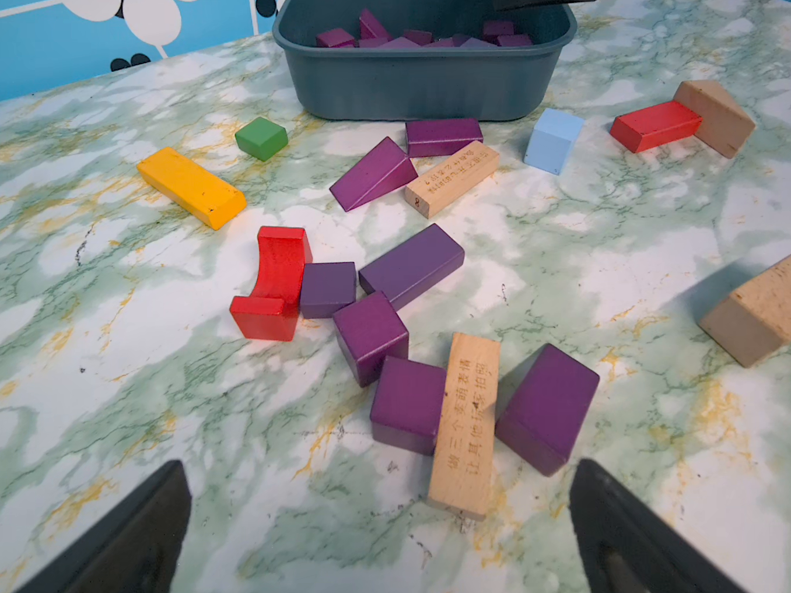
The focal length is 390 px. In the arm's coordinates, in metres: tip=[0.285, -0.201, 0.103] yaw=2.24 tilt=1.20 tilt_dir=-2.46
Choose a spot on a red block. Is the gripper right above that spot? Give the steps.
Red block: at (276, 280)
Spot straight below the gripper: (379, 544)
Offset right in the picture ≈ -0.059 m
Offset up in the picture ≈ 0.121 m
Picture right, in the arm's axes = (cos(yaw), sin(yaw)) = (cos(2.24), sin(2.24)) = (-0.620, 0.784)
Picture up, in the arm's axes = (-sin(yaw), cos(yaw)) = (-0.784, -0.620)
Move = offset right * picture right + offset up * picture up = -0.059 * (-0.620, 0.784) + 0.121 * (-0.784, -0.620) = (-0.058, -0.121) m
New position = tip + move = (0.285, -0.201) + (-0.058, -0.121) = (0.227, -0.322) m
Length of the move = sqrt((-0.058)^2 + (-0.121)^2) = 0.134 m
Lined up (within 0.02 m)? 0.134 >= 0.02, so no
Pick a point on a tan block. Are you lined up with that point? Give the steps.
Tan block: at (464, 427)
Spot straight below the gripper: (379, 544)
Offset right in the picture ≈ 0.039 m
Offset up in the picture ≈ 0.040 m
Picture right, in the arm's axes = (cos(yaw), sin(yaw)) = (cos(2.24), sin(2.24)) = (-0.620, 0.784)
Picture up, in the arm's axes = (-sin(yaw), cos(yaw)) = (-0.784, -0.620)
Move = offset right * picture right + offset up * picture up = 0.039 * (-0.620, 0.784) + 0.040 * (-0.784, -0.620) = (-0.056, 0.006) m
New position = tip + move = (0.285, -0.201) + (-0.056, 0.006) = (0.229, -0.195) m
Length of the move = sqrt((-0.056)^2 + 0.006^2) = 0.056 m
Lined up (within 0.02 m)? 0.056 >= 0.02, so no
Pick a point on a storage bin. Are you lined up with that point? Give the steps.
Storage bin: at (416, 82)
Spot straight below the gripper: (379, 544)
Offset right in the picture ≈ 0.034 m
Offset up in the picture ≈ 0.278 m
Picture right, in the arm's axes = (cos(yaw), sin(yaw)) = (cos(2.24), sin(2.24)) = (-0.620, 0.784)
Picture up, in the arm's axes = (-sin(yaw), cos(yaw)) = (-0.784, -0.620)
Move = offset right * picture right + offset up * picture up = 0.034 * (-0.620, 0.784) + 0.278 * (-0.784, -0.620) = (-0.239, -0.146) m
New position = tip + move = (0.285, -0.201) + (-0.239, -0.146) = (0.046, -0.347) m
Length of the move = sqrt((-0.239)^2 + (-0.146)^2) = 0.280 m
Lined up (within 0.02 m)? 0.280 >= 0.02, so no
